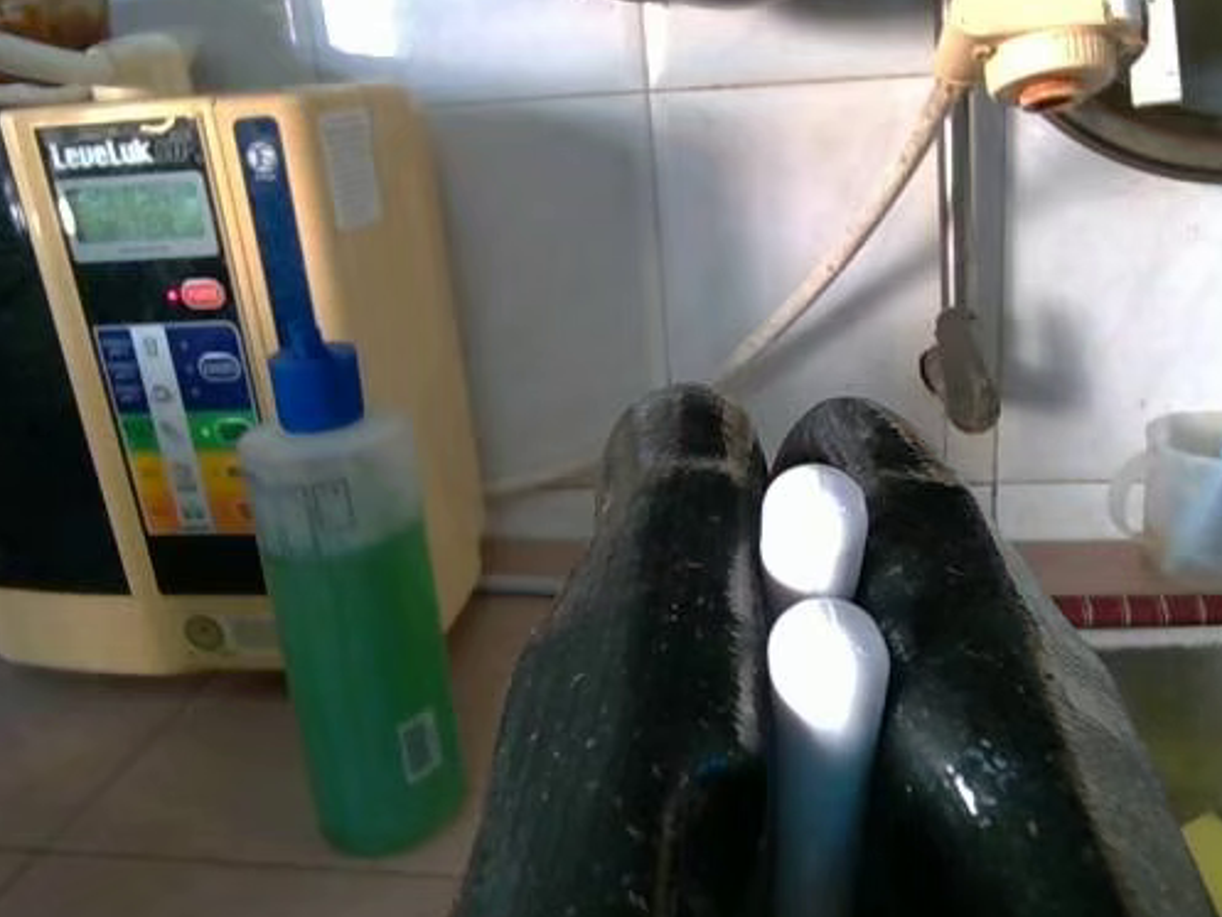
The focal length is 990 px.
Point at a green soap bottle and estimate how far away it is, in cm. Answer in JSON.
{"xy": [330, 470], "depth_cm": 34.7}
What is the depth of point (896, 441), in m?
0.084
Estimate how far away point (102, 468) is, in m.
0.443
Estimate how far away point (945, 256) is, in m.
0.527
